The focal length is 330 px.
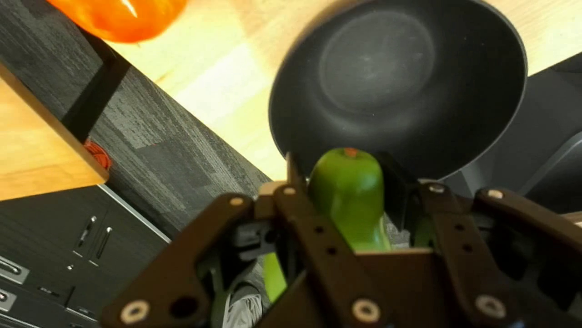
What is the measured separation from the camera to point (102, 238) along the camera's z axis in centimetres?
156.1

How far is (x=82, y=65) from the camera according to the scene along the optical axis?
1.23 m

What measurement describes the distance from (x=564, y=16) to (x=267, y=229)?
27.5 centimetres

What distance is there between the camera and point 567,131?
89.4 cm

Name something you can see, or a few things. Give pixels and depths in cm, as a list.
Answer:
- green pear-like fruit [348,191]: 13.9 cm

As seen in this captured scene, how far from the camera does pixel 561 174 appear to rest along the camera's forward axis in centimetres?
96.4

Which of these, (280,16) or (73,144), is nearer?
(280,16)

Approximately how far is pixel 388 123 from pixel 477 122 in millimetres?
77

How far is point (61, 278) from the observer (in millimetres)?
1360

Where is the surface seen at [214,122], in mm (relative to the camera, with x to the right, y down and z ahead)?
(-76, -42, 326)

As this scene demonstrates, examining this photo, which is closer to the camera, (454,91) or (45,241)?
(454,91)

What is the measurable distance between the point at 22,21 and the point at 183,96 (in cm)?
120.8

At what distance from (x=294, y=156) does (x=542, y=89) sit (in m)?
1.21

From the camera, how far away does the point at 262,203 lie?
0.13 metres

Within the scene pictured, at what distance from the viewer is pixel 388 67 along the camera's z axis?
276 mm

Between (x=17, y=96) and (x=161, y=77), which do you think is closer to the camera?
(x=161, y=77)

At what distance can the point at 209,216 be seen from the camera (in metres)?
0.11

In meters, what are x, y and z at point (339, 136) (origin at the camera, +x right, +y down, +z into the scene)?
(0.043, -0.027, 0.307)
